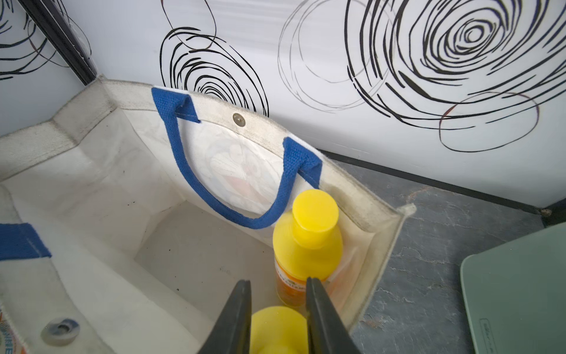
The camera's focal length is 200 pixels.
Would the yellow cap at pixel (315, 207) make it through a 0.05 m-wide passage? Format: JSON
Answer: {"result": true}
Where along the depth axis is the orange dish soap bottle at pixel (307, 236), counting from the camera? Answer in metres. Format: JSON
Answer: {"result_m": 0.12}
